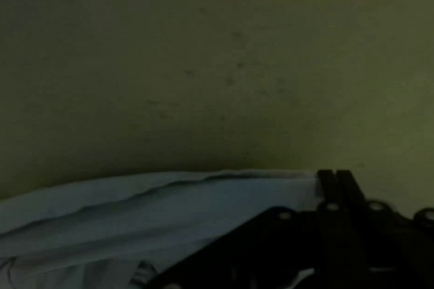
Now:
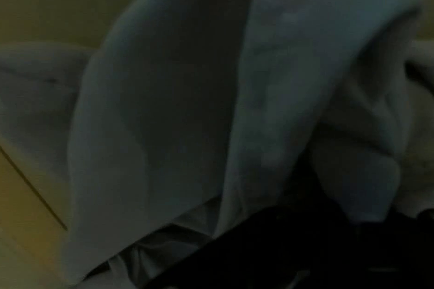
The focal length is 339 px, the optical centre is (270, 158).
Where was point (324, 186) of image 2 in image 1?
moved
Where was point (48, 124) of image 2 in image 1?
out of view
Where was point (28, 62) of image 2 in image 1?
out of view
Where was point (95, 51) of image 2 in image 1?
out of view
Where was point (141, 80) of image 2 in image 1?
out of view
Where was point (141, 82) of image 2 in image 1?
out of view
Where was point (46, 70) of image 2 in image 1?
out of view
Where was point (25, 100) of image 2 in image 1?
out of view
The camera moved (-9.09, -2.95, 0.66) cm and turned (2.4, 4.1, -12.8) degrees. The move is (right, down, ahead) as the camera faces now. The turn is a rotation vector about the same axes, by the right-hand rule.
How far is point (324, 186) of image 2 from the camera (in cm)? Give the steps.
Match in image 1: it moved, so can't triangulate
Depth ≈ 12.1 cm
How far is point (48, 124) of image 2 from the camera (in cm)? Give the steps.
Match in image 1: out of view, so can't triangulate
Depth ≈ 16.0 cm
